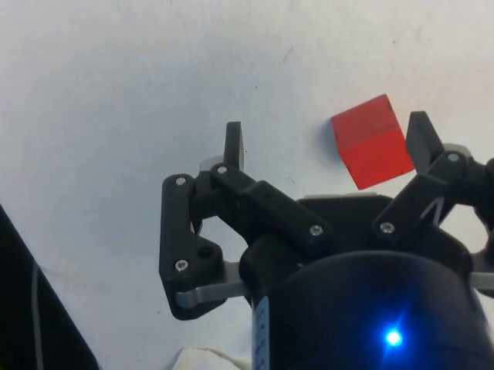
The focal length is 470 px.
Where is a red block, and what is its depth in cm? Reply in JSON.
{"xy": [369, 138], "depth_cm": 36.2}
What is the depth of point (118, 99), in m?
0.399
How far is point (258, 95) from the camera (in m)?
0.394
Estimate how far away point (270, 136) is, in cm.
42.3
